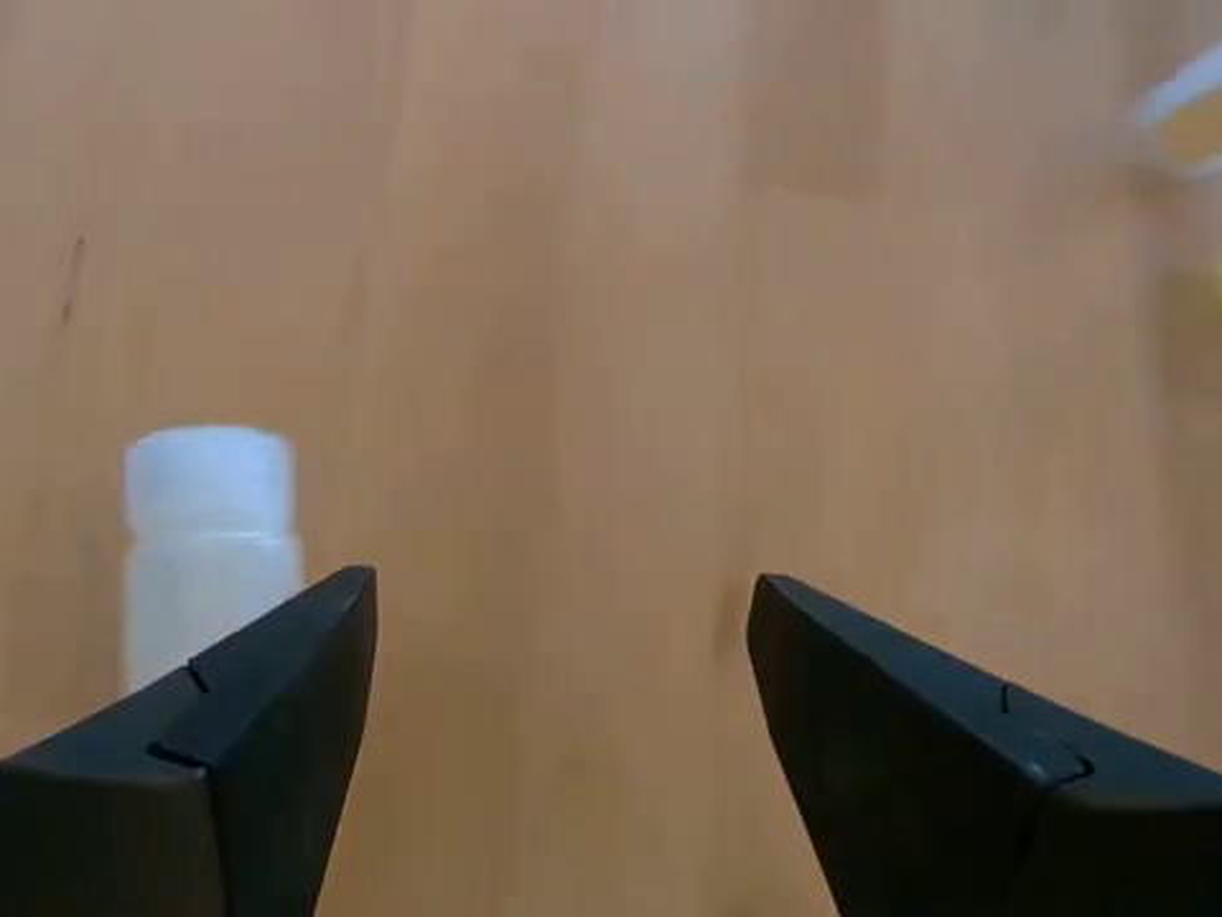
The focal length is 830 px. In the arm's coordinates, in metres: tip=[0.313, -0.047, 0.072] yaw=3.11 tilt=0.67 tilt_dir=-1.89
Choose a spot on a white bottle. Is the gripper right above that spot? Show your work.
White bottle: pixel (215, 561)
Going straight down, the gripper lands at: (458, 651)
Offset right in the picture ≈ -0.051 m
Offset up in the picture ≈ 0.014 m
Picture right, in the arm's axes = (cos(yaw), sin(yaw)) = (cos(3.11), sin(3.11)) = (-1.000, 0.032)
Picture up, in the arm's axes = (-sin(yaw), cos(yaw)) = (-0.032, -1.000)
Move = offset right × picture right + offset up × picture up = -0.051 × (-1.000, 0.032) + 0.014 × (-0.032, -1.000) = (0.051, -0.016) m
Target = tip + move = (0.313, -0.047) + (0.051, -0.016) = (0.364, -0.063) m
Length of the move = √(0.051² + (-0.016)²) = 0.053 m
Lined up (within 0.02 m)? 0.053 ≥ 0.02, so no
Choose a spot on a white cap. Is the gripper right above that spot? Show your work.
White cap: pixel (210, 472)
Going straight down, the gripper lands at: (458, 651)
Offset right in the picture ≈ -0.054 m
Offset up in the picture ≈ 0.030 m
Picture right, in the arm's axes = (cos(yaw), sin(yaw)) = (cos(3.11), sin(3.11)) = (-1.000, 0.032)
Picture up, in the arm's axes = (-sin(yaw), cos(yaw)) = (-0.032, -1.000)
Move = offset right × picture right + offset up × picture up = -0.054 × (-1.000, 0.032) + 0.030 × (-0.032, -1.000) = (0.053, -0.032) m
Target = tip + move = (0.313, -0.047) + (0.053, -0.032) = (0.366, -0.079) m
Length of the move = √(0.053² + (-0.032)²) = 0.062 m
Lined up (within 0.02 m)? 0.062 ≥ 0.02, so no
